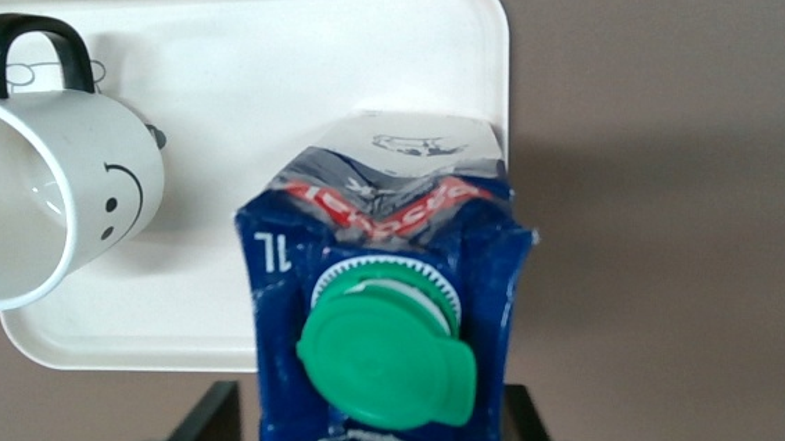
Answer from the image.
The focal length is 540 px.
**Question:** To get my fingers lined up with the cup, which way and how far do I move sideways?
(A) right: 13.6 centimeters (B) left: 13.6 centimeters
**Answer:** (B)

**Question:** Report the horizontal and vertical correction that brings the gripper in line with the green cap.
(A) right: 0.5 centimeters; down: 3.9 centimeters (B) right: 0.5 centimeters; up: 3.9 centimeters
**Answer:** (B)

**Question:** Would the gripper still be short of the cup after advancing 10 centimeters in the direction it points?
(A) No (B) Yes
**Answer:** (A)

